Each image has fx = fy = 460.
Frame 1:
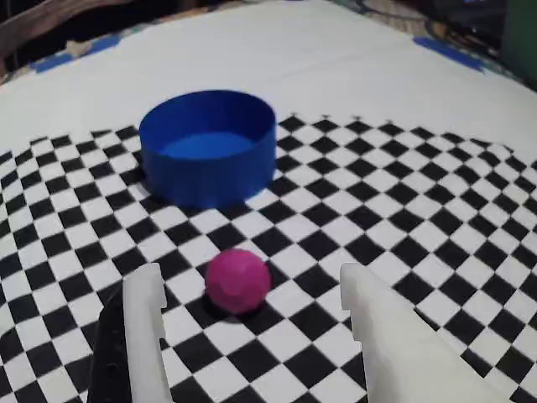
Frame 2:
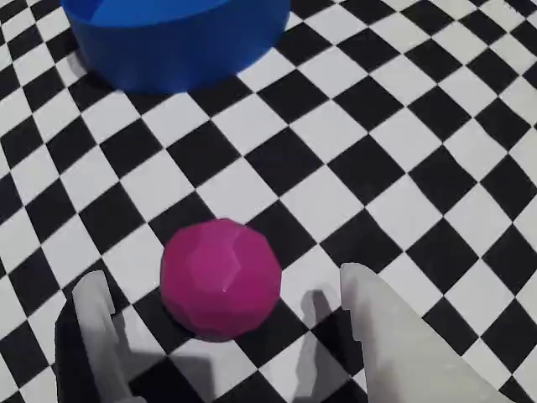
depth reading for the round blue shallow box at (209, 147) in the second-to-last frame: 0.36 m
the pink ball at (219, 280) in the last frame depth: 0.11 m
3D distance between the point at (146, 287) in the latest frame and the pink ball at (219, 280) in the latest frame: 0.04 m
